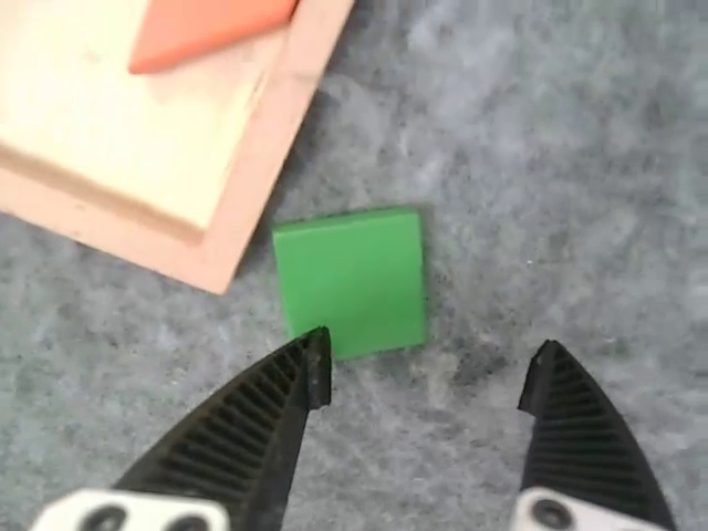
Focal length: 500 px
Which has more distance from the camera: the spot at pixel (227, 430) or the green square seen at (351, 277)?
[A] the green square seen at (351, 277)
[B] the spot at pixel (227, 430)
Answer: [A] the green square seen at (351, 277)
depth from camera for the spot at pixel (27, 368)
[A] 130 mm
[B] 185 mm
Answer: [A] 130 mm
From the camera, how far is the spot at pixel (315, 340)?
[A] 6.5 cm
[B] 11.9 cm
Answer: [B] 11.9 cm
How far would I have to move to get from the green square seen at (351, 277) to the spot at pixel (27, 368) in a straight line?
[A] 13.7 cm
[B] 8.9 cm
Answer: [B] 8.9 cm
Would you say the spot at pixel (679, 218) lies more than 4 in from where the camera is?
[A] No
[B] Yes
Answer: [B] Yes
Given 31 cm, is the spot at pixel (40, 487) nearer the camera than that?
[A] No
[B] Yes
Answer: [B] Yes
